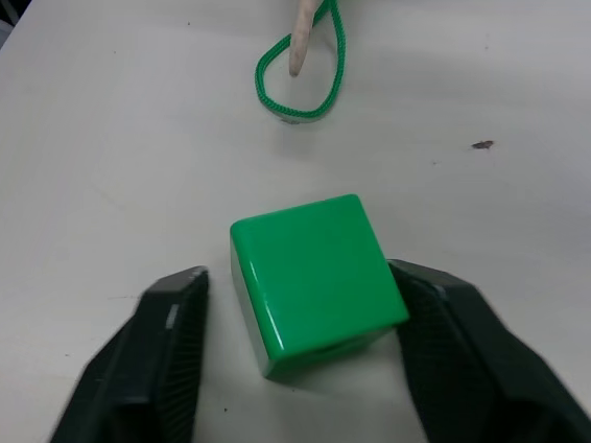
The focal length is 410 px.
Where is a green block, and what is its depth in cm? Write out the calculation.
Position in the image: (315, 277)
Edge pixels: (242, 309), (381, 252)
Size in the image = sqrt((381 - 242)^2 + (309 - 252)^2) = 150 px
True size ≈ 3.2 cm
Depth = focal length * true size / size in the image = 410 * 3.2 / 150 = 8.7 cm
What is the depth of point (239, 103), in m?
0.128
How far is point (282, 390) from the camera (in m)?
0.091
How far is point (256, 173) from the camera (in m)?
0.118
